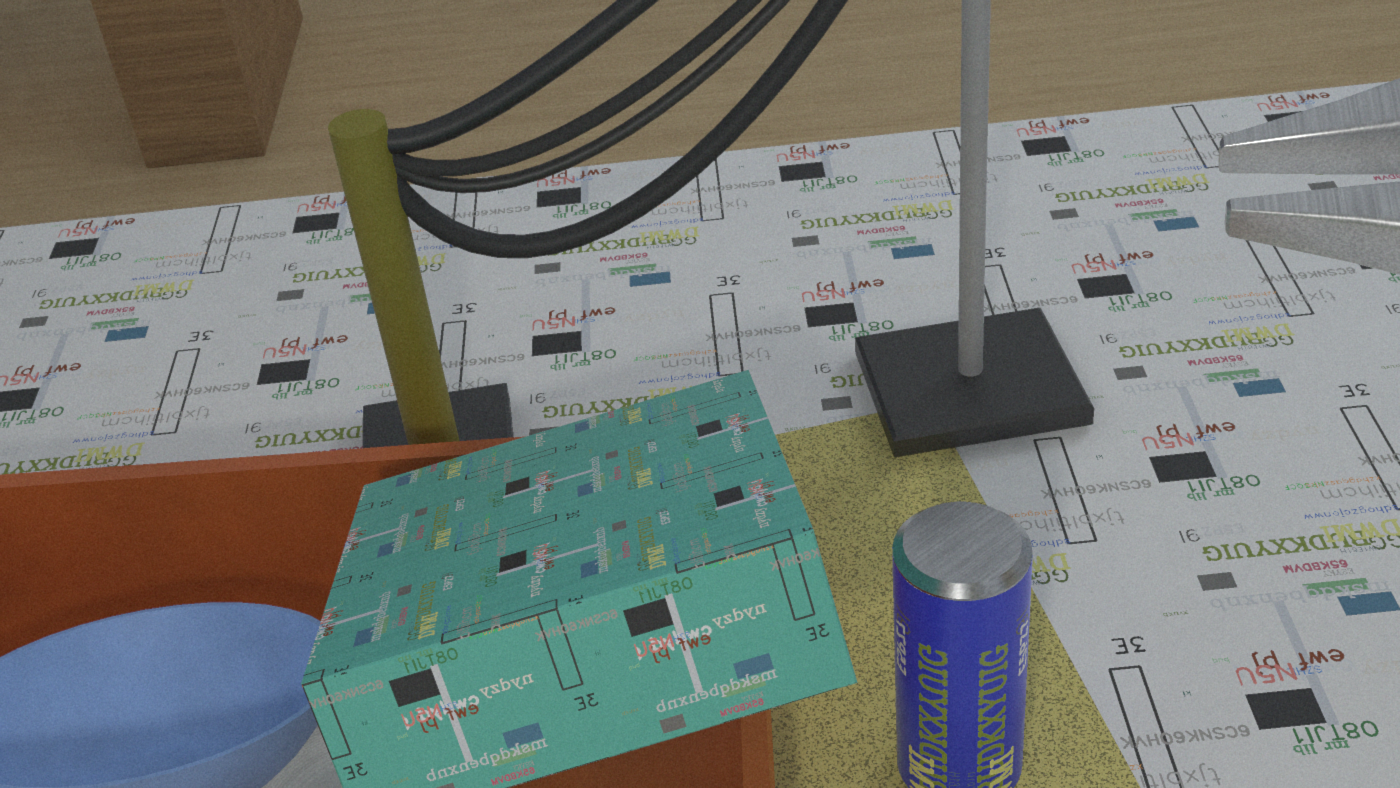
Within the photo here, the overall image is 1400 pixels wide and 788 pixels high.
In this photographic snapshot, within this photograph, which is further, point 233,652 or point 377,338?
point 377,338

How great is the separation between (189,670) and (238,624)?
0.03m

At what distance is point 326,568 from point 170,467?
0.302ft

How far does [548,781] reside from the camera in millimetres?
743

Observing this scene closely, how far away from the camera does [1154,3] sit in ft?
9.72

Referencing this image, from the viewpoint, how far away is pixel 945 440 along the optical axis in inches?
34.98

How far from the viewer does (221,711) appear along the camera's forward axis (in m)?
0.76

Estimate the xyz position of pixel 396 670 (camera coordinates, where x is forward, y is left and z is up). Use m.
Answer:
(0.567, 0.101, -0.092)

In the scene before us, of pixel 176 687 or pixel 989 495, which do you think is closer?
pixel 176 687

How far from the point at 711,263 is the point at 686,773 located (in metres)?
0.39

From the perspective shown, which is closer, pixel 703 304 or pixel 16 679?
pixel 16 679

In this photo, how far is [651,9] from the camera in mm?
3113

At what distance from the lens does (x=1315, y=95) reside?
114.1cm

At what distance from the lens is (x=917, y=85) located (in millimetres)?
2810

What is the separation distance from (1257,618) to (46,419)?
2.195 feet

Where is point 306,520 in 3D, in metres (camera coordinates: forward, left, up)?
(0.834, 0.192, -0.062)

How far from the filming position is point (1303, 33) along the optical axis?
2.83 m
